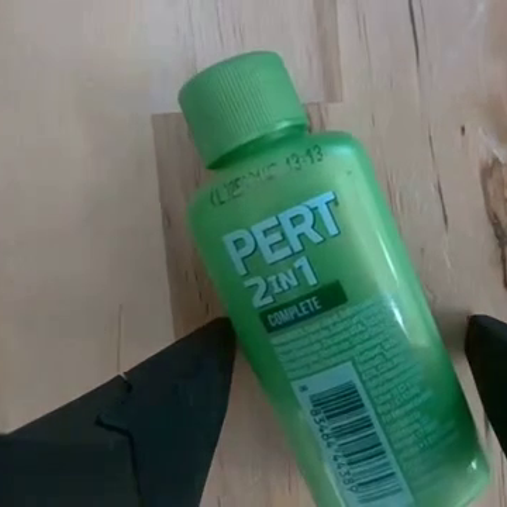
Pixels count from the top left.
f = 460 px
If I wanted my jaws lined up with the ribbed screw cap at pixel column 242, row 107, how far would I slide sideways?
Compared with the fingertips, the ribbed screw cap at pixel column 242, row 107 sits off to the side by 24 millimetres to the left.

